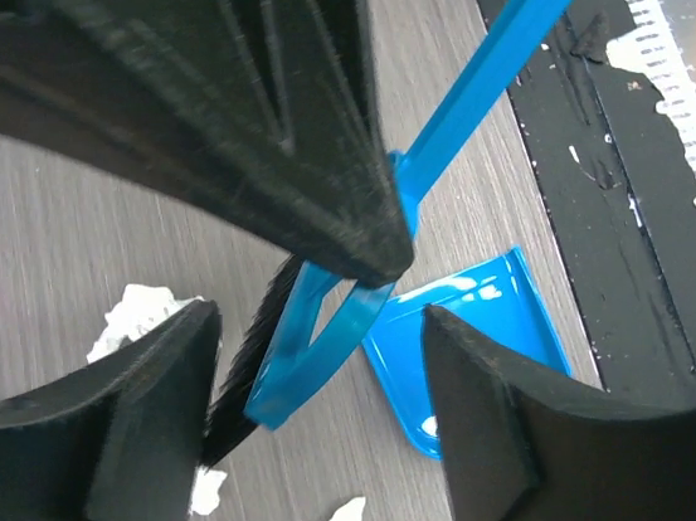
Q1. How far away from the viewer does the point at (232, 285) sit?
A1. 36.5 centimetres

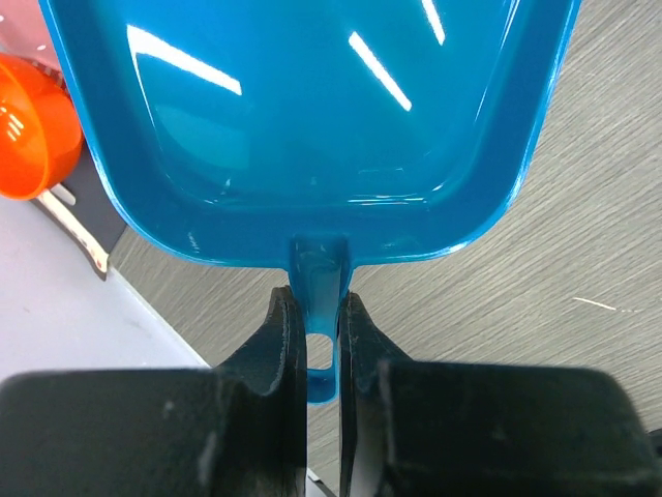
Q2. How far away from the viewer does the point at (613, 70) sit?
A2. 20.4 centimetres

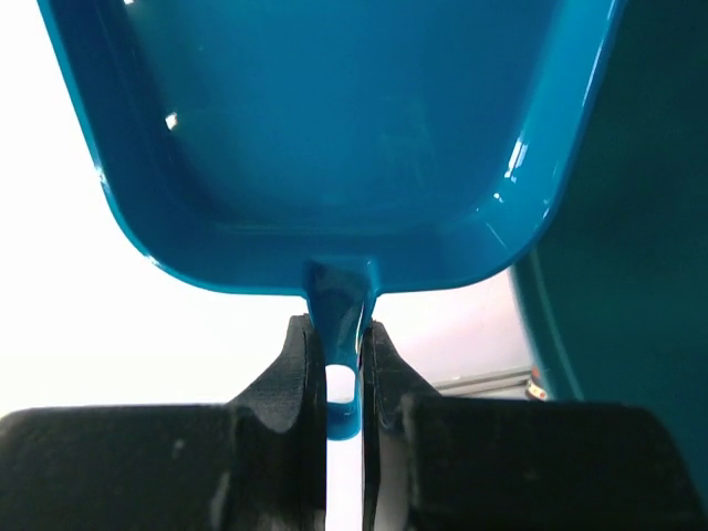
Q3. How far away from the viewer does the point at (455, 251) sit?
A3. 12.4 centimetres

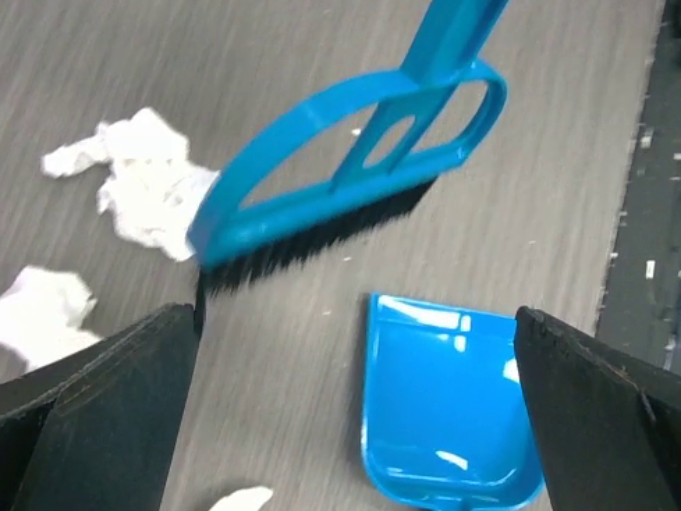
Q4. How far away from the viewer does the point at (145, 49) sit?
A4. 32.5 centimetres

